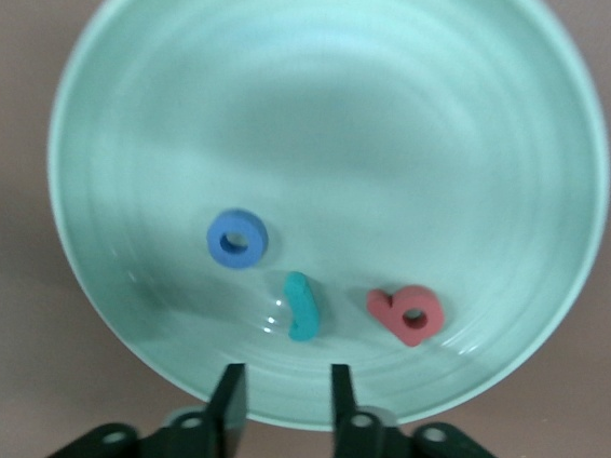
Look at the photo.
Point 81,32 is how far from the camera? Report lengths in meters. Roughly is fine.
0.15 meters
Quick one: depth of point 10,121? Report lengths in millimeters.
171 millimeters
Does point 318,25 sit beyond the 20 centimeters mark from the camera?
no
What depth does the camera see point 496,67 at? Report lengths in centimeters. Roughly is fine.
14 centimeters
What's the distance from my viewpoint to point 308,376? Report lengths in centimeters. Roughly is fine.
20 centimeters
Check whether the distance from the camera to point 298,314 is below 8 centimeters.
no
